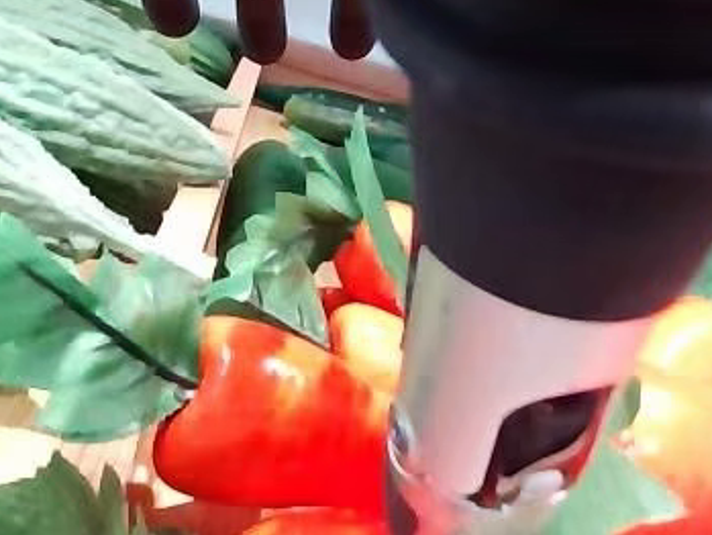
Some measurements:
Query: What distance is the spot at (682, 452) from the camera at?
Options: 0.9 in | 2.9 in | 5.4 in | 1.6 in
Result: 5.4 in
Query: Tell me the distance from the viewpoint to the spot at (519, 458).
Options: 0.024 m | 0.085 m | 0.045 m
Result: 0.085 m
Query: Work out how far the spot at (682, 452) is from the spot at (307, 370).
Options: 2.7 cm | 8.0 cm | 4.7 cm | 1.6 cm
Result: 8.0 cm
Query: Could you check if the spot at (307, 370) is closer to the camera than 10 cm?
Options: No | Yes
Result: No
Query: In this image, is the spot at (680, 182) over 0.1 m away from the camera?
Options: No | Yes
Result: No
